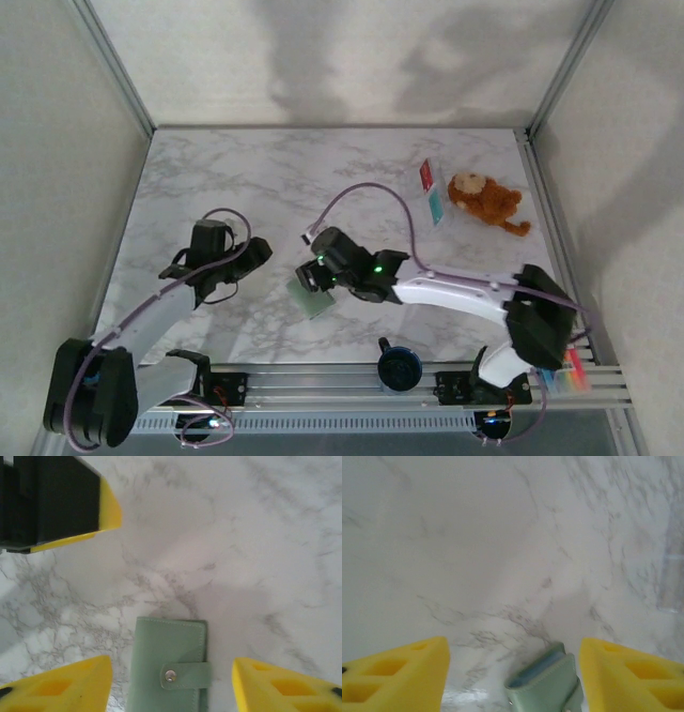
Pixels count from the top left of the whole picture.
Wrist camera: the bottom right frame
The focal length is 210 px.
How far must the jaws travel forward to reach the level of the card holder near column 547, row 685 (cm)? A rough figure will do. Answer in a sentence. The fingertips would draw even with the card holder near column 547, row 685 after a forward move of 5 centimeters.
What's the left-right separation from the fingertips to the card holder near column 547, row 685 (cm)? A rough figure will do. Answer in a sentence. The TCP must translate sideways to align with the card holder near column 547, row 685, by 3 centimeters right.
